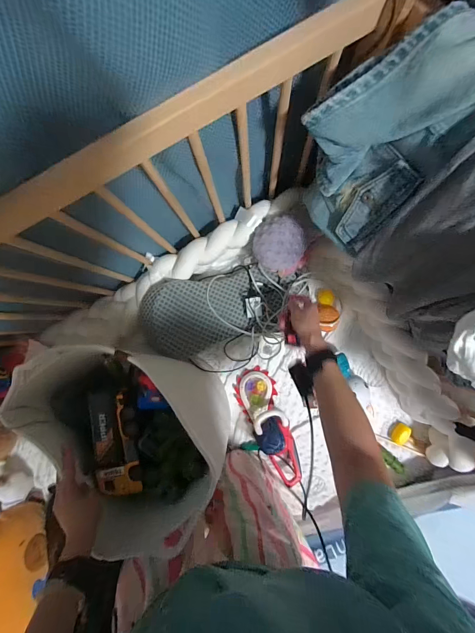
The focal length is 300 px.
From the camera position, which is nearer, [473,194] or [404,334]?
[473,194]

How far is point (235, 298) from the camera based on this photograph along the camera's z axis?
74.1 cm

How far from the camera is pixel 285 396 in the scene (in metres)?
0.80

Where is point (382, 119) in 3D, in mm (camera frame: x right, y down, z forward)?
(166, -226, 348)

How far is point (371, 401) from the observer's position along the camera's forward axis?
0.77 meters

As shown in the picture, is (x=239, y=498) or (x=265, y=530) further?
(x=239, y=498)

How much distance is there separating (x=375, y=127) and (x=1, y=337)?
83.5cm

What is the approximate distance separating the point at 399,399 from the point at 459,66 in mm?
672

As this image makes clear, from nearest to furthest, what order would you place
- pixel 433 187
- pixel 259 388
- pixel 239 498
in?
pixel 433 187 < pixel 239 498 < pixel 259 388

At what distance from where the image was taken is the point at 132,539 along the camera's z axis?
0.55m

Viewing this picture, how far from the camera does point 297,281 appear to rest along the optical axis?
2.419 feet

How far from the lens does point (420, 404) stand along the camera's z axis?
0.69m

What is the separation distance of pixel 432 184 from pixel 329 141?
13.7cm

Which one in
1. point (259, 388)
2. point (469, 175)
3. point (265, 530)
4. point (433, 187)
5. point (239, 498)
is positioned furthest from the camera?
point (259, 388)

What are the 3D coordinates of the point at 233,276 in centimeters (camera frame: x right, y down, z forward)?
(-0.9, -9.9, 75.4)

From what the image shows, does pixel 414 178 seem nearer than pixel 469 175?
No

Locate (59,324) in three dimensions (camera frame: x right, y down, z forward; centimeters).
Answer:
(-47.2, 2.1, 80.7)

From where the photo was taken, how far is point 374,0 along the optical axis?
32.8 cm

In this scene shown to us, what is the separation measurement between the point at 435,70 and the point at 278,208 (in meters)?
0.39

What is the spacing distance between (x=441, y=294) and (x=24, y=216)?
552 millimetres

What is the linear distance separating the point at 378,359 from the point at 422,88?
58.3 centimetres

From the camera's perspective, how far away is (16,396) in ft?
1.72

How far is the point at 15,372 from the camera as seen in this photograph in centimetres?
51.8
